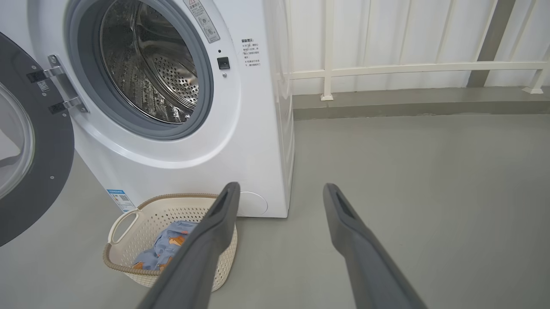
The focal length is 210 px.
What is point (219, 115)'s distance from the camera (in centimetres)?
46.0

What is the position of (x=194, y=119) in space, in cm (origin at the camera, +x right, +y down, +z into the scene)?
(-17.4, -7.6, 46.8)

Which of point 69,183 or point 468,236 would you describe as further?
point 69,183

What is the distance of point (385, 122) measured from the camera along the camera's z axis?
104.2 cm

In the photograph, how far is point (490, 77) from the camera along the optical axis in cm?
106.8

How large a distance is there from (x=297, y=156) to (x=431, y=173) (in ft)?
1.56

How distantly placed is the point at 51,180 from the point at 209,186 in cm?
33.5

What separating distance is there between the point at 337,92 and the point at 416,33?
46.1cm

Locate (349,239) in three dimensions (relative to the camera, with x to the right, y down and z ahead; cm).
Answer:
(2.6, 3.0, 7.3)

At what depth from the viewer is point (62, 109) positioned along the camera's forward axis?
0.45m

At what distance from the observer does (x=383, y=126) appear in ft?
3.33

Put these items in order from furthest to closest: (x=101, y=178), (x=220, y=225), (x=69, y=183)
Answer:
(x=69, y=183)
(x=101, y=178)
(x=220, y=225)

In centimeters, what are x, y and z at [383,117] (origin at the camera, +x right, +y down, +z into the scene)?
(57.2, -18.9, 109.4)

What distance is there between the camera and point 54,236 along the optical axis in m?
0.67

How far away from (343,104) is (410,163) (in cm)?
47.9

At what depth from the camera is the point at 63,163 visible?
1.491 feet

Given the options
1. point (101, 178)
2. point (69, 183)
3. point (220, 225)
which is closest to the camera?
point (220, 225)

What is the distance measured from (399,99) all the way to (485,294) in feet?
3.02

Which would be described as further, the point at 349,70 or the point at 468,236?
the point at 349,70

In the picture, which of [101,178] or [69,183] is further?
[69,183]

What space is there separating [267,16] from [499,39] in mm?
1286

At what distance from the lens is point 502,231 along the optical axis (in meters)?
0.50

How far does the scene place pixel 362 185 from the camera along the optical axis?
0.70m
